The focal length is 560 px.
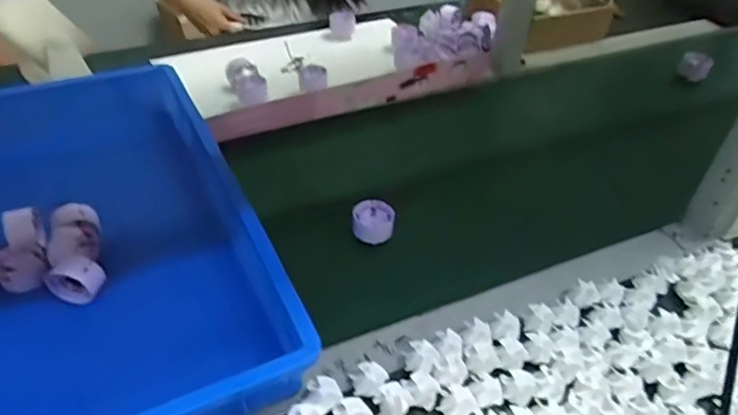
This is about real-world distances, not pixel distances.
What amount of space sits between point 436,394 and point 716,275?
14.18 inches

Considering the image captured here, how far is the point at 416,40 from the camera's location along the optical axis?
3.296 ft

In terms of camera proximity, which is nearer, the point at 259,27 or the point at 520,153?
the point at 520,153

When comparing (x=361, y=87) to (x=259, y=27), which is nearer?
(x=361, y=87)

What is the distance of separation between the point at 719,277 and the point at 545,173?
0.502 metres

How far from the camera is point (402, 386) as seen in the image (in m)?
0.506

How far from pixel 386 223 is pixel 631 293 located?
27.5 centimetres

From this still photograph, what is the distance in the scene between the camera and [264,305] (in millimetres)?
569

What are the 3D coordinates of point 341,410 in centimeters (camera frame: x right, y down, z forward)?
(-2.3, 17.7, 48.5)

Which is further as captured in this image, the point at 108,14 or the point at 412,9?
the point at 108,14

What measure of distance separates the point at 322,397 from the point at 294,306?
8.3 cm

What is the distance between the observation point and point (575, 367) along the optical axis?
0.524 meters

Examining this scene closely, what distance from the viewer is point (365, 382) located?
0.502 metres

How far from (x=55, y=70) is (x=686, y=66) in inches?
41.79

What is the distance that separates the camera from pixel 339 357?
54.0 cm

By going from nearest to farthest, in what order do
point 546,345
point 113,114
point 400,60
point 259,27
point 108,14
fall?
1. point 546,345
2. point 113,114
3. point 400,60
4. point 259,27
5. point 108,14

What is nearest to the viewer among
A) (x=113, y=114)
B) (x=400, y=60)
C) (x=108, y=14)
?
(x=113, y=114)

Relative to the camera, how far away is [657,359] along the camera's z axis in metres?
0.535

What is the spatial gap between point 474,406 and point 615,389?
0.136m

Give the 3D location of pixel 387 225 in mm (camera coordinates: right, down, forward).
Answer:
(22, 21, 651)

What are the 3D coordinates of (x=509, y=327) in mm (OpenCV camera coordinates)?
(140, 120, 555)

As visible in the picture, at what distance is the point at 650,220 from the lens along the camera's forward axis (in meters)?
0.932

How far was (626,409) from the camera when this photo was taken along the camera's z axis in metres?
0.493
